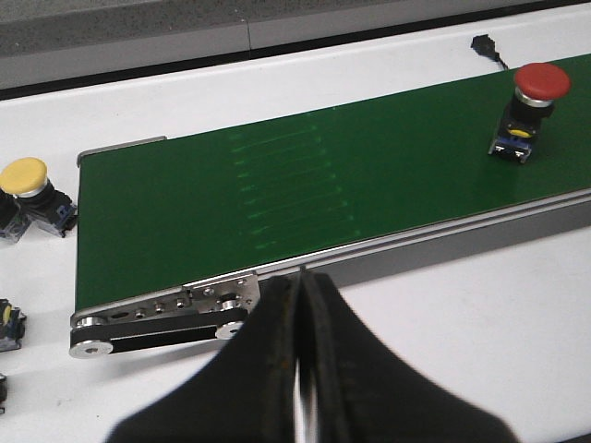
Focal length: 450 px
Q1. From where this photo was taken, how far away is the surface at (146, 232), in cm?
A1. Approx. 35.2 cm

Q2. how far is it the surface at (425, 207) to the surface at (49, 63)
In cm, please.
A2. Approx. 45.7 cm

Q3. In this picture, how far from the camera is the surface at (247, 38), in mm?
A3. Approx. 562 mm

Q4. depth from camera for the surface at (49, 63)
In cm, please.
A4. Approx. 53.2 cm

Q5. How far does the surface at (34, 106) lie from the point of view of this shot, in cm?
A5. Approx. 53.9 cm

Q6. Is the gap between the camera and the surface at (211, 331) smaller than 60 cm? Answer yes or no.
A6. Yes

